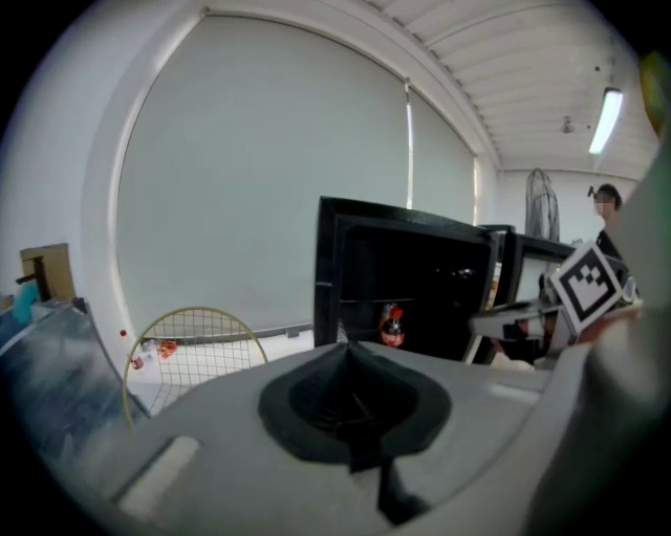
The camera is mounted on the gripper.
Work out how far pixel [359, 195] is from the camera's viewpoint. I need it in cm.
Approximately 89.3 cm.
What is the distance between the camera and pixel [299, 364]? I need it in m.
Roughly 0.073 m.
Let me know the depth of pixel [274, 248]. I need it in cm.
I'd say 73.4 cm.
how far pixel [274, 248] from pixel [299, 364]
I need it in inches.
Just about 29.1 in.
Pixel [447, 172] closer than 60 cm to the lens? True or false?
False
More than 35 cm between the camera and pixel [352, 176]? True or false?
True
